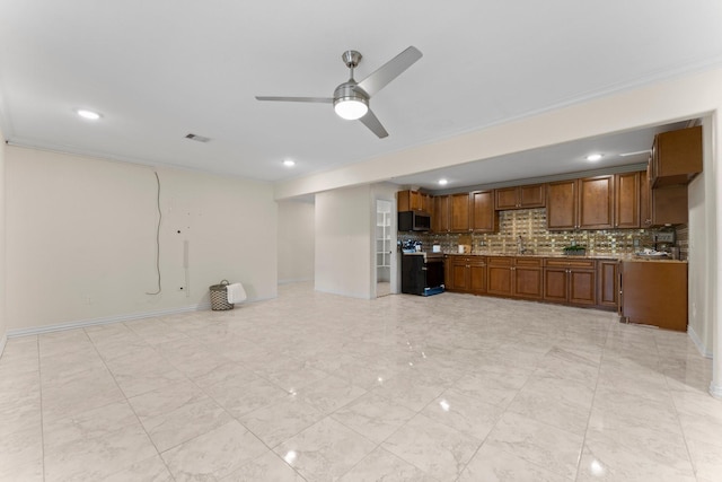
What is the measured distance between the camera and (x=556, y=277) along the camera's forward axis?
5.62 metres

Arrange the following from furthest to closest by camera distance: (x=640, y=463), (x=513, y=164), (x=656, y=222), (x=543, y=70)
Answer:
(x=513, y=164) → (x=656, y=222) → (x=543, y=70) → (x=640, y=463)

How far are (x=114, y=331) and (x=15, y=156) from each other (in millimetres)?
2540

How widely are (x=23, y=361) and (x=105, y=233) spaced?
2.05 m

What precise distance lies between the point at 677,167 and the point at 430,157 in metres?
2.51

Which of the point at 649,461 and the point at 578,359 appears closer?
the point at 649,461

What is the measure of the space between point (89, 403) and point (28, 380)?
0.90 meters

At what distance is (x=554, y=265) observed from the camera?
18.5 feet

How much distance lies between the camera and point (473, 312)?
16.8 ft

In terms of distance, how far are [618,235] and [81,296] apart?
338 inches

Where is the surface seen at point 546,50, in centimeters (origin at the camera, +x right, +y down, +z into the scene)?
(129, -132, 214)

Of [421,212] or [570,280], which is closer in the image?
[570,280]

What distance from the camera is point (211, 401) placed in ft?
7.50

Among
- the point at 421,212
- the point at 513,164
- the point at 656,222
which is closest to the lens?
the point at 656,222

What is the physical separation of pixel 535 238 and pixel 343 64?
5.61 meters

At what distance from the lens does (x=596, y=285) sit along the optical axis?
5.21 meters

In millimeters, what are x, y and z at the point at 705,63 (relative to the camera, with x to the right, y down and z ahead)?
(2539, -1305, 2281)

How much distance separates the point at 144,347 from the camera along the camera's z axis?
349 centimetres

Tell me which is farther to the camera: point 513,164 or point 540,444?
point 513,164

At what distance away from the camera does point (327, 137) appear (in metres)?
3.87

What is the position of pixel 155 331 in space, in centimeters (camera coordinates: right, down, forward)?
(-274, 120, 412)

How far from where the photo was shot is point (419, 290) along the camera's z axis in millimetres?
6598

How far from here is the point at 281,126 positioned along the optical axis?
3.54 m
